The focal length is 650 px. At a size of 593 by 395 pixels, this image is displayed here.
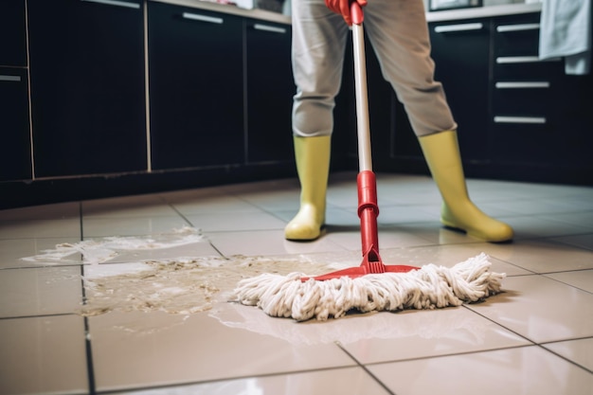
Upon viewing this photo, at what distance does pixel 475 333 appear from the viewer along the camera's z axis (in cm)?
98

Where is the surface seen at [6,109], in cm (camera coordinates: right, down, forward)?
(-94, -29, 212)

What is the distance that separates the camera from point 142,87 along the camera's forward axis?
256cm

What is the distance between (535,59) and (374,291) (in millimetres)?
2285

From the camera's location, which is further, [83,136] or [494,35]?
[494,35]

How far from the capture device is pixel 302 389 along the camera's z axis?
0.78 meters

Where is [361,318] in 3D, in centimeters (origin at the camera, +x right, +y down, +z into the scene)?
(10, 20, 105)

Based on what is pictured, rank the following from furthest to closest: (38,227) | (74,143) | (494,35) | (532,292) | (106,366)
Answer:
1. (494,35)
2. (74,143)
3. (38,227)
4. (532,292)
5. (106,366)

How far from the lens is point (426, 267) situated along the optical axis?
112 cm

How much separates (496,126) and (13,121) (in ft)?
7.03

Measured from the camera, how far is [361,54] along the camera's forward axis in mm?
1377

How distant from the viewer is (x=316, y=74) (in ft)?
5.85

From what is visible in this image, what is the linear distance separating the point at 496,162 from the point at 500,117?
0.71 feet

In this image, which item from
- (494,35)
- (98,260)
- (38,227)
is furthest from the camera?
(494,35)

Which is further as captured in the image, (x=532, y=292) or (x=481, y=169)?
(x=481, y=169)

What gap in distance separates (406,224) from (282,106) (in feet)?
4.44

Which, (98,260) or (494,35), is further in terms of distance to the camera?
(494,35)

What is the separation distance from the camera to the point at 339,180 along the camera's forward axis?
3.15 meters

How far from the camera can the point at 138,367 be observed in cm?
84

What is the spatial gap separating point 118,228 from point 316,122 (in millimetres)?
635

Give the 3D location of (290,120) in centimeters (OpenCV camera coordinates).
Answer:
(-3, -38, 320)

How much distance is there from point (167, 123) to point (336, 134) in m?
1.13

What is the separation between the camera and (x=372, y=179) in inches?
49.8
